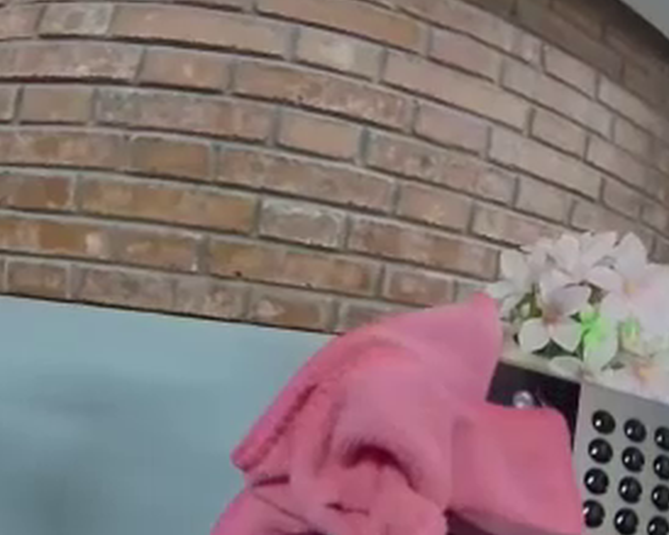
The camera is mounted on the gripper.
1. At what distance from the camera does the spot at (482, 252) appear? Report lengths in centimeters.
about 53 cm
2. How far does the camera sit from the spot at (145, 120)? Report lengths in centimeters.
about 45 cm
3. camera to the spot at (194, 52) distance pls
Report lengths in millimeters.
about 447 mm
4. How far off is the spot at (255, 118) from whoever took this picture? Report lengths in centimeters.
about 47 cm
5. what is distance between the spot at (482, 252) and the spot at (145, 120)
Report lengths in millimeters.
about 497 mm
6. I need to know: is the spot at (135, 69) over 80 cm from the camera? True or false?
false
